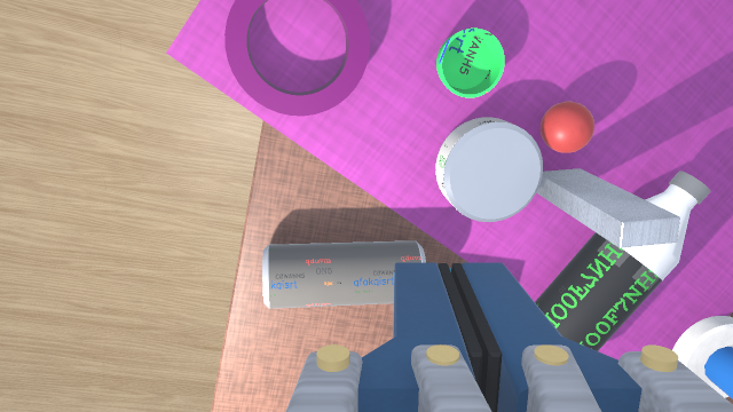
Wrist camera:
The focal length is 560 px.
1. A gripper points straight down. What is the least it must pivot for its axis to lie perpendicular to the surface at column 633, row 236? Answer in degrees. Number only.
0
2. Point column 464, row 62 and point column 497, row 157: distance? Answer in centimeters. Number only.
8.2
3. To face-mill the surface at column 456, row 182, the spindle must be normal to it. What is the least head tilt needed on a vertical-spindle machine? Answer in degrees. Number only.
1
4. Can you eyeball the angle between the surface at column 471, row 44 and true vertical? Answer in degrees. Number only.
90
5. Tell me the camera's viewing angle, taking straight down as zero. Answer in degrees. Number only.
19
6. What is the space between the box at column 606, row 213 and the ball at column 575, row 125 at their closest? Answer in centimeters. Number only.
2.1
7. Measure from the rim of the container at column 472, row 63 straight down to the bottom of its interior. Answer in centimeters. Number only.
1.8
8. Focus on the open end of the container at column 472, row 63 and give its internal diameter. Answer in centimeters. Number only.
4.8
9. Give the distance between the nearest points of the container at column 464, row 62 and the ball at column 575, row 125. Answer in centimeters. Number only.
5.3
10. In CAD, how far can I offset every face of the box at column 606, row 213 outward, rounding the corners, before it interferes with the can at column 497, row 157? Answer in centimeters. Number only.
0.8
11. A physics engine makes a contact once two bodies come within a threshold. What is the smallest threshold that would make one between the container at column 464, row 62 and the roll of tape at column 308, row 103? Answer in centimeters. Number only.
5.5
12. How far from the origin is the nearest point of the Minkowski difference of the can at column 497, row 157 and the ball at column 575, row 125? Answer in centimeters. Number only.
1.0
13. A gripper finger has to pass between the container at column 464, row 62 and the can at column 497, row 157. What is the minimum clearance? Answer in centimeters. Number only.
2.1
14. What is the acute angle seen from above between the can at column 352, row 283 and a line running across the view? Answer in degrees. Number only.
1
